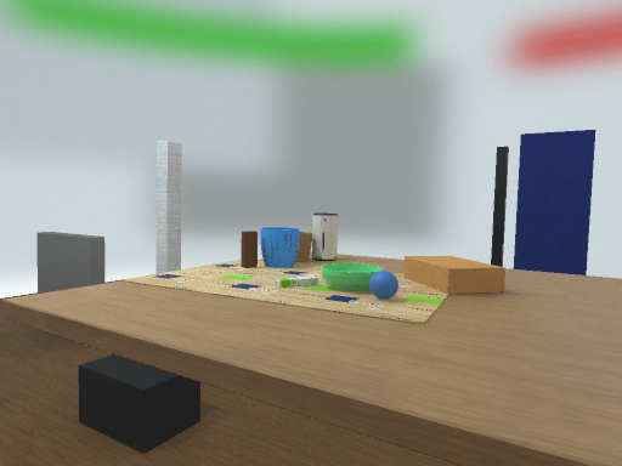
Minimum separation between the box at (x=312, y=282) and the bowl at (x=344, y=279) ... 12 mm
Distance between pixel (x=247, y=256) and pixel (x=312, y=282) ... 229 mm
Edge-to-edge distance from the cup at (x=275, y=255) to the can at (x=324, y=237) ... 110 mm
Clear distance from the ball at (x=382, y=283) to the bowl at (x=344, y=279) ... 18 mm
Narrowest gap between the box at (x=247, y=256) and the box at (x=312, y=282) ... 206 mm
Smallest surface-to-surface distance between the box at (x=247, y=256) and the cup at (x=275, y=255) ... 12 mm
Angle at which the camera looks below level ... 4 deg
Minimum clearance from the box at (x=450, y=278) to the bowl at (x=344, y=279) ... 90 mm
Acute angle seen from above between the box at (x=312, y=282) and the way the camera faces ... 59 deg
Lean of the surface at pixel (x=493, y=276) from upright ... 0 deg
